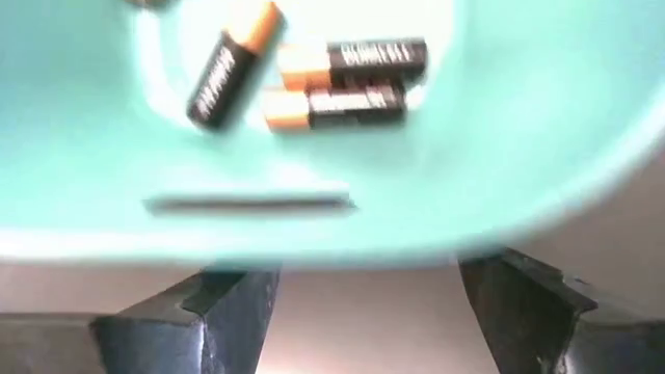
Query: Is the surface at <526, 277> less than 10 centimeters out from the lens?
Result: Yes.
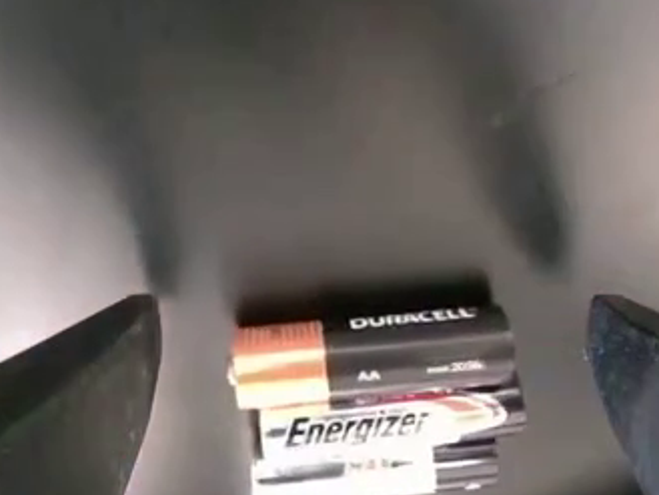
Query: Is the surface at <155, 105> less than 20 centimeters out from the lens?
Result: Yes.
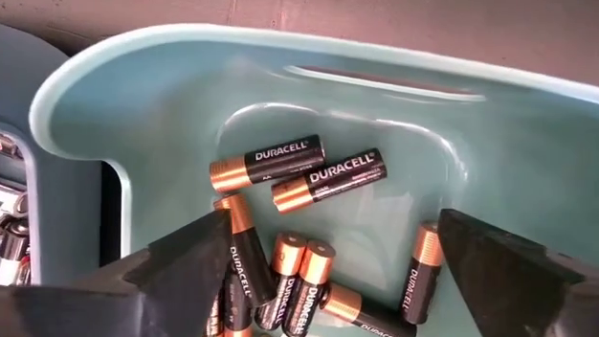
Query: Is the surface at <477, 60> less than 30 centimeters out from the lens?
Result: Yes.
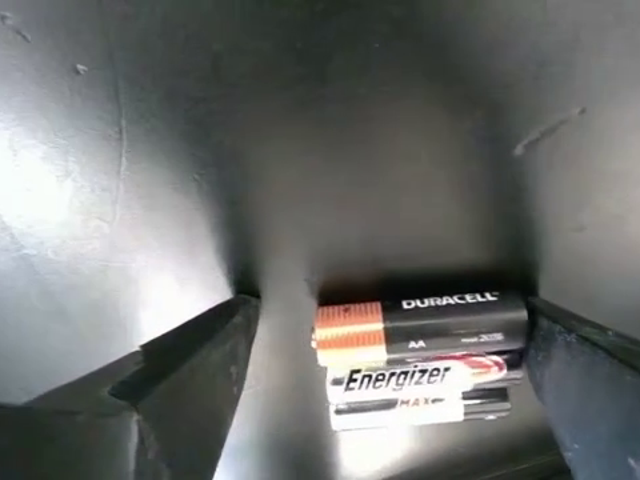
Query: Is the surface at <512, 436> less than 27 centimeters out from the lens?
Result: Yes.
